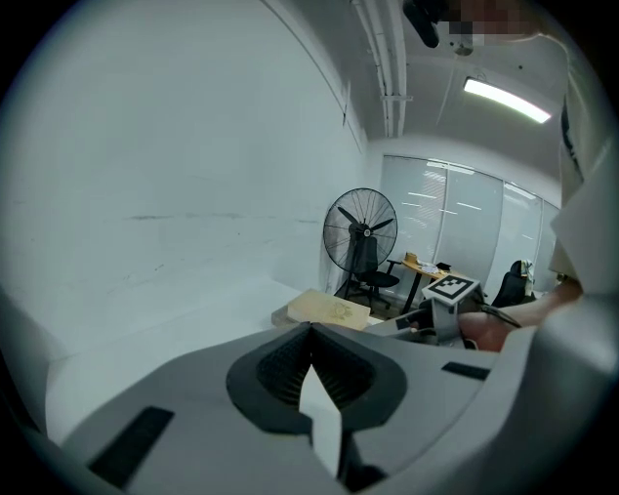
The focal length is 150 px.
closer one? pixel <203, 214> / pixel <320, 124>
Pixel <203, 214>
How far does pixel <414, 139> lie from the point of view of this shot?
About 1887 millimetres
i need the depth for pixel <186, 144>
About 279 millimetres
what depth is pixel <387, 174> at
About 2242 millimetres
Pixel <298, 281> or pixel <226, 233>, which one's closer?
Pixel <226, 233>
